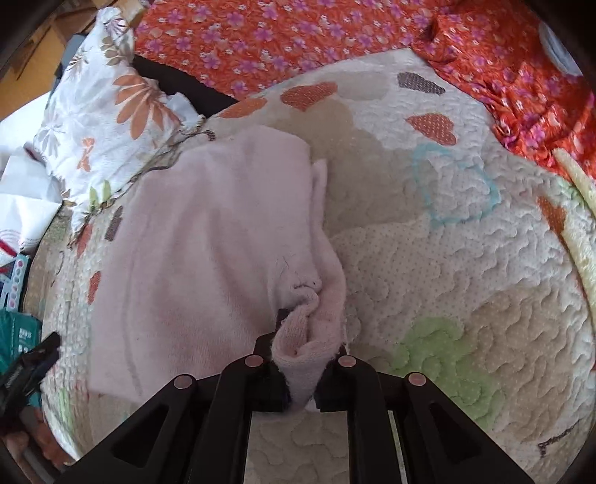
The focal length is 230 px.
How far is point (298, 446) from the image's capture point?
110 mm

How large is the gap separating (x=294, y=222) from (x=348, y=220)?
0.168ft

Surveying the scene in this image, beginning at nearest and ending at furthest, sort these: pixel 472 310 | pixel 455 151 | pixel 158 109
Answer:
pixel 472 310, pixel 455 151, pixel 158 109

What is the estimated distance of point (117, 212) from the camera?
33.3 cm

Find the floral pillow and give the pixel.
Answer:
[108,111]

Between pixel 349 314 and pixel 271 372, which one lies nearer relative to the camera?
pixel 271 372

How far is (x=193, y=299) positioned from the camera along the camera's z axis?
0.476 feet

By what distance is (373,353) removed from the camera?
0.418 ft

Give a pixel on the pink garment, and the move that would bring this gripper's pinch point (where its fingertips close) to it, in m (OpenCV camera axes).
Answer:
(208, 238), offset (-0.067, -0.051, 0.037)

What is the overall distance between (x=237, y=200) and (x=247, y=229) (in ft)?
0.107

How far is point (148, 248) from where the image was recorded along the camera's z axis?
179 mm

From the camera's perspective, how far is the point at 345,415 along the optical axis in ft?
0.372

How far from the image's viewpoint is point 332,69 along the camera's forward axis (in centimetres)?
30.1

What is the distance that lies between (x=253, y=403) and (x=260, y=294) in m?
0.081

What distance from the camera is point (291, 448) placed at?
0.110 m

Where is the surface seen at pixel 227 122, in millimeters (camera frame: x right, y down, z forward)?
(-105, -211, 306)

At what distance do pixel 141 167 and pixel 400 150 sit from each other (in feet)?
1.421

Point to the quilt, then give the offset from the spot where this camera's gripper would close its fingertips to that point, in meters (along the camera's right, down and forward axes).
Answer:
[465, 260], offset (0.123, -0.033, 0.003)

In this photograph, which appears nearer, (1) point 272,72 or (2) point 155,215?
(2) point 155,215

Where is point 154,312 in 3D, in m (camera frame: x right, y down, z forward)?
(-0.105, 0.042, 0.144)
